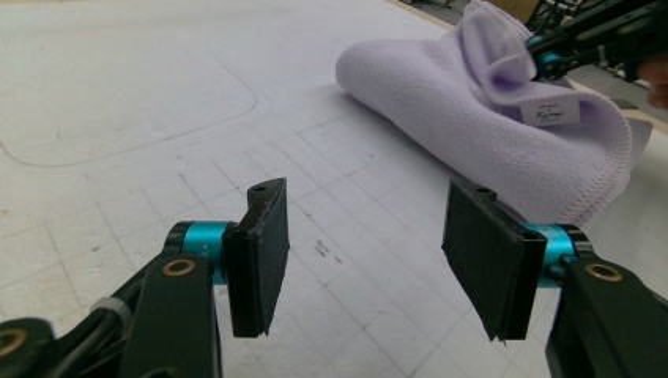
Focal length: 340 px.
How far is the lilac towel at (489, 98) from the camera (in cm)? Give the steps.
Physical size ≈ 16.6 cm
Edges: (410, 41), (618, 191)
Size in pixels = sqrt((618 - 410)^2 + (191 - 41)^2) = 256 px
Depth = focal length * physical size / size in pixels = 340 * 16.6 / 256 = 22.0 cm
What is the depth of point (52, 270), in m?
0.13
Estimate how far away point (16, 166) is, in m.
0.17
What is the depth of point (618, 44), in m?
0.22
